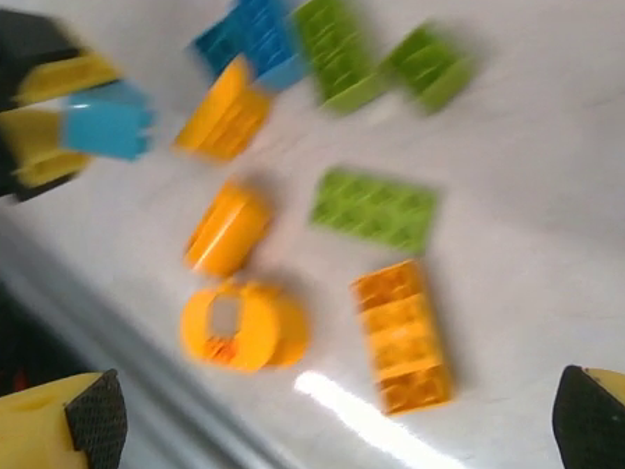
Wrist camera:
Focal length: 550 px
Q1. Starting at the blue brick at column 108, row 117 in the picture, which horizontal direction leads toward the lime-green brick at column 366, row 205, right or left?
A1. right

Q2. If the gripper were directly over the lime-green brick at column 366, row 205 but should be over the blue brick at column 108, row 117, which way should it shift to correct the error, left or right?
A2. left

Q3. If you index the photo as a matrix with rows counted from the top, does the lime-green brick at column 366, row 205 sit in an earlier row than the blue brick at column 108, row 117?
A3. no

